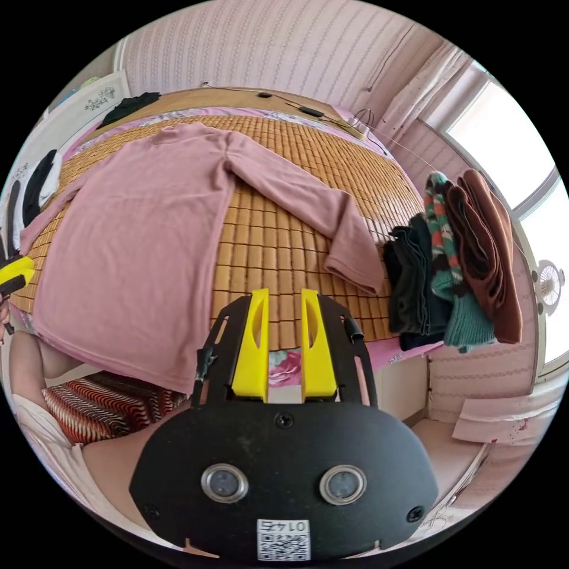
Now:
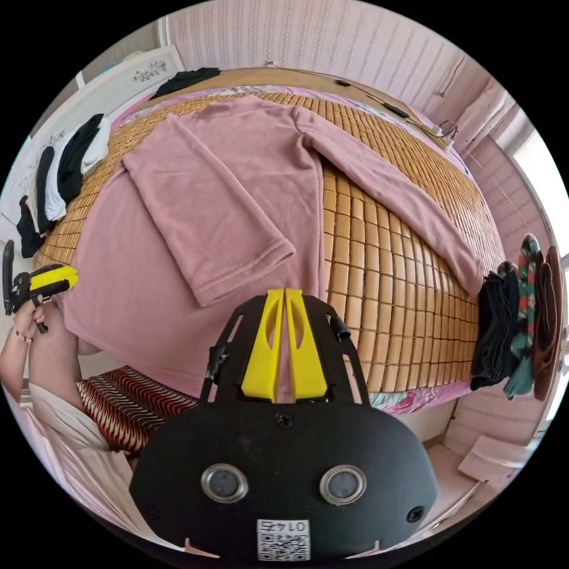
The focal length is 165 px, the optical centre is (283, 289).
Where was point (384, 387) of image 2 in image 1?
hidden
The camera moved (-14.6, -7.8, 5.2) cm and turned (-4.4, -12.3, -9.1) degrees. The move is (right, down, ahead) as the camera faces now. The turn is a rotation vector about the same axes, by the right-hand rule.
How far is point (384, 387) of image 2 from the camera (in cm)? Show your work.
In image 1: hidden, so can't triangulate
Estimated depth ≈ 17.5 cm
